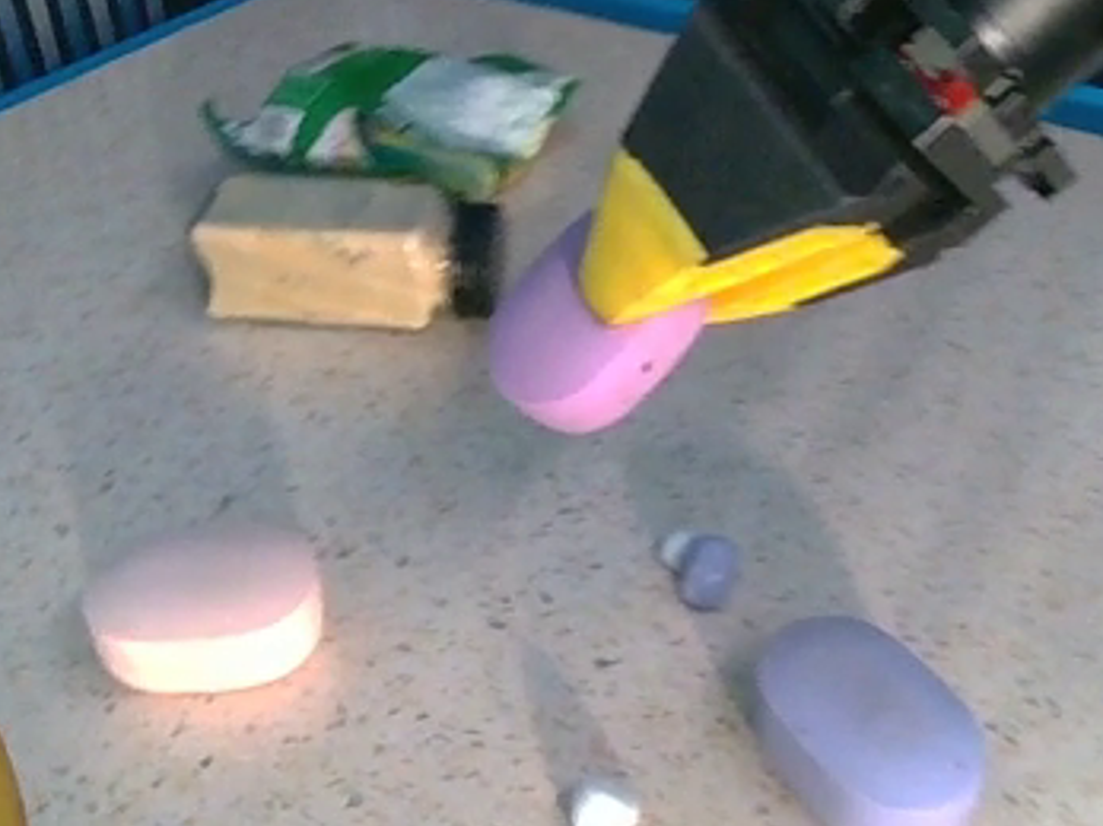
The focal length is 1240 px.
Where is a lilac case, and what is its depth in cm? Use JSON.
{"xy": [872, 735], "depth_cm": 27.9}
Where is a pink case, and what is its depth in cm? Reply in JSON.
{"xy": [208, 605], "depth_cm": 30.7}
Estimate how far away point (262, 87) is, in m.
0.61
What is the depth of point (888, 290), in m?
0.47
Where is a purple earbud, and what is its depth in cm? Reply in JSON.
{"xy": [700, 570], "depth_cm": 33.7}
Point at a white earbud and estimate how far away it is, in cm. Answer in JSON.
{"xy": [599, 811], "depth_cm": 27.9}
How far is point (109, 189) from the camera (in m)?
0.53
